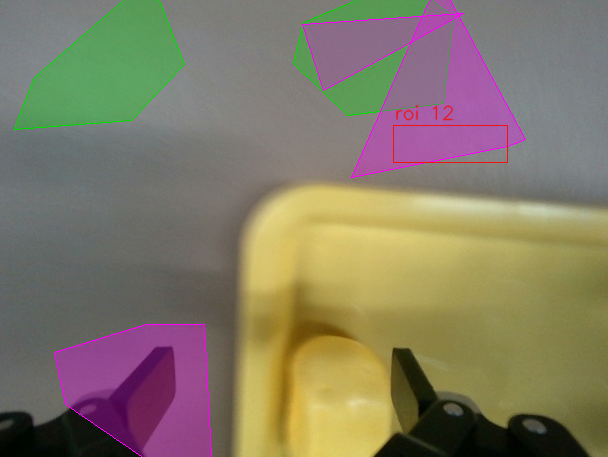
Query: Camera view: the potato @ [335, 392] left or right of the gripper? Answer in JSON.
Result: {"value": "right"}
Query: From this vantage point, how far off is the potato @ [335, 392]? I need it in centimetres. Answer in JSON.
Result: {"value_cm": 21}
